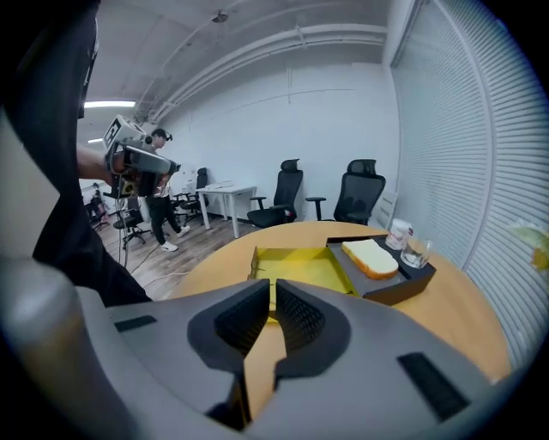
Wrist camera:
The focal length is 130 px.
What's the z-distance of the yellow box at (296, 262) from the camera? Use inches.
15.0
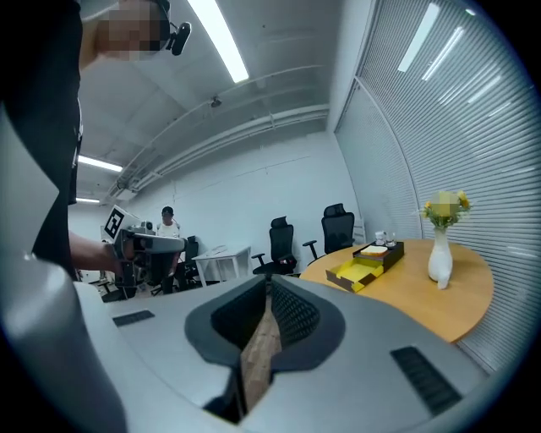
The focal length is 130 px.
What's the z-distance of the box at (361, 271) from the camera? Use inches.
21.6
